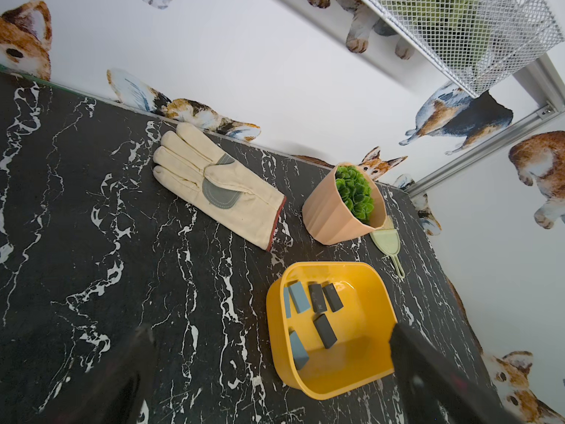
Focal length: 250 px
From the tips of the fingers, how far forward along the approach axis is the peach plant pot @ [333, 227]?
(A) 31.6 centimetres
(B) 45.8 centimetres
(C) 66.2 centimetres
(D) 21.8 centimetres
A

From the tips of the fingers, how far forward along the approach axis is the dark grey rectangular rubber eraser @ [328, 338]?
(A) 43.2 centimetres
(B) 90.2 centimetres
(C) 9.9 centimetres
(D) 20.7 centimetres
D

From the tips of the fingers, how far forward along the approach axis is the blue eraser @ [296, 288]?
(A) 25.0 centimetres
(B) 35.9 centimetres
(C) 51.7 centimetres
A

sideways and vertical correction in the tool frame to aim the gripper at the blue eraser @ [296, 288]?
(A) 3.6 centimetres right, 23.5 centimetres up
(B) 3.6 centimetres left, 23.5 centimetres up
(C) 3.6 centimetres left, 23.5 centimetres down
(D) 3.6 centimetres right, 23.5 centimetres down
D

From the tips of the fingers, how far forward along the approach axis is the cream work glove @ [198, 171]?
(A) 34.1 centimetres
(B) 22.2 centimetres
A

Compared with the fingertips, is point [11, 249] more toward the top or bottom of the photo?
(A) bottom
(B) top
B

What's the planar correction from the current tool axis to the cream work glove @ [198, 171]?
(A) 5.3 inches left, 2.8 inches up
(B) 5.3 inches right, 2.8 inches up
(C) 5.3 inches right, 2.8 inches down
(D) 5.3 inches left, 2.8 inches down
D

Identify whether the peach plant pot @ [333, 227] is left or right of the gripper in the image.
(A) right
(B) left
A

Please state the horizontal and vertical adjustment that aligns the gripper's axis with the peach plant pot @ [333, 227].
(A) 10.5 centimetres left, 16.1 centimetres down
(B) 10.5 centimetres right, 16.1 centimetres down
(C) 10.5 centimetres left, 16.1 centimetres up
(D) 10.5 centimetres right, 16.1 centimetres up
B

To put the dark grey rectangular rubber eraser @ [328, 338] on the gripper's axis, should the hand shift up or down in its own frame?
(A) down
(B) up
A

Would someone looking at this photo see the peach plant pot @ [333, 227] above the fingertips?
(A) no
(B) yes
B

